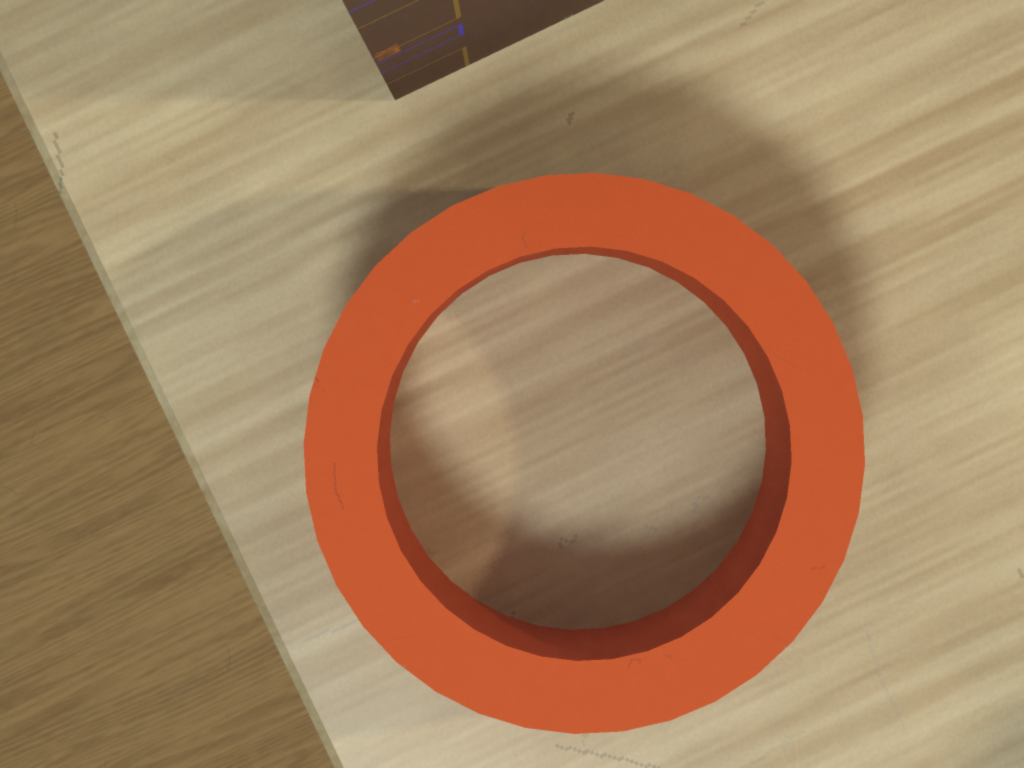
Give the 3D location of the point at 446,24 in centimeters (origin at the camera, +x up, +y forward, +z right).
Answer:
(6.1, 43.2, -1.1)

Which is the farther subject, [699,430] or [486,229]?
[699,430]

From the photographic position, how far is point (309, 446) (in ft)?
1.526

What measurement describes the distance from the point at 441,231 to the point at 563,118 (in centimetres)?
5.9

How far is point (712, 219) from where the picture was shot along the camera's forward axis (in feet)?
1.523

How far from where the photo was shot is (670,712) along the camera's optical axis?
46.6 centimetres

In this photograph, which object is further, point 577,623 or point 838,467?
point 577,623

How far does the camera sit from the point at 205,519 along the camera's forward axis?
4.231 feet

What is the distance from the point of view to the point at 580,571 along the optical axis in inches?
20.22

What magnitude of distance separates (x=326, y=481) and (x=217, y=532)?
83.5 centimetres

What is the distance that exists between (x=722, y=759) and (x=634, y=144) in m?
0.126

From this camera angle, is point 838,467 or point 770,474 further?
point 770,474

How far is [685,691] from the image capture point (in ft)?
1.529

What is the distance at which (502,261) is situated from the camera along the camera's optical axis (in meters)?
0.464

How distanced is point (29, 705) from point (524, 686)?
869mm

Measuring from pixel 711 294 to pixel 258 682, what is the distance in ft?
2.792

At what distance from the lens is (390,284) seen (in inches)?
18.28

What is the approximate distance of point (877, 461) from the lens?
1.683 ft

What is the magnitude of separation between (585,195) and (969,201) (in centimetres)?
9.2

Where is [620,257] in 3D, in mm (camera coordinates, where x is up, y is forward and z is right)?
(25, 505, 22)

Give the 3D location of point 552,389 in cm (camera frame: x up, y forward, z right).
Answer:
(-0.1, 51.3, 0.8)
